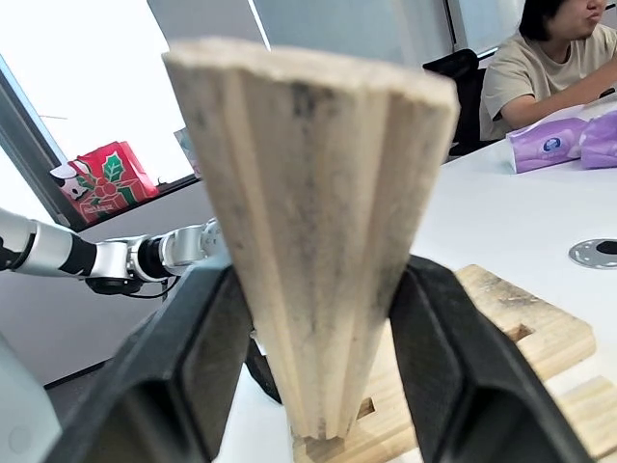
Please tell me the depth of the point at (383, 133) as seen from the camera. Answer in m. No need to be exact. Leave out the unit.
0.05

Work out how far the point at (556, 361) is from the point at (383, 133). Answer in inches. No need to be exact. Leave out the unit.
9

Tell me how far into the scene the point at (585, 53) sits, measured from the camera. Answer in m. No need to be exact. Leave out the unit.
0.95

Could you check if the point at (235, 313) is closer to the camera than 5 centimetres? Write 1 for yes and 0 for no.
0

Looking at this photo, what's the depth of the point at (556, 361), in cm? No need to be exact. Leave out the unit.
20

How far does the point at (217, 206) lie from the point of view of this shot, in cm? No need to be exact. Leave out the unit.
6

